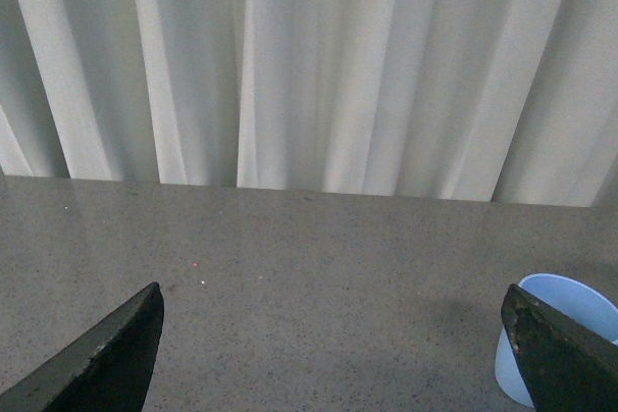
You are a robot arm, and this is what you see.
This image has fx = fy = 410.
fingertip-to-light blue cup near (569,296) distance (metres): 0.35
